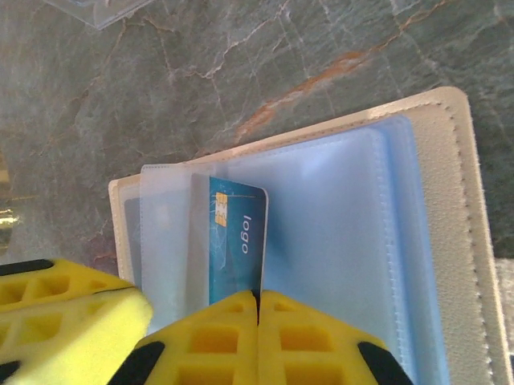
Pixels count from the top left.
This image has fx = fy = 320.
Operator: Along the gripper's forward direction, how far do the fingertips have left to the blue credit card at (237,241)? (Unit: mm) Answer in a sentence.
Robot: The approach-axis offset between the TCP and the blue credit card at (237,241) is 15 mm.
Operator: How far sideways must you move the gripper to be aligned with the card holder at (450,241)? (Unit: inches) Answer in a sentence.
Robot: Laterally, the card holder at (450,241) lies away from the gripper tips by 1.8 in to the right.
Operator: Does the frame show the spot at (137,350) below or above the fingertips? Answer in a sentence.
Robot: In the frame, the spot at (137,350) is below the fingertips.
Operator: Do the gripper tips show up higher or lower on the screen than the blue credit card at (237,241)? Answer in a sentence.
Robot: The gripper tips are lower in the image.
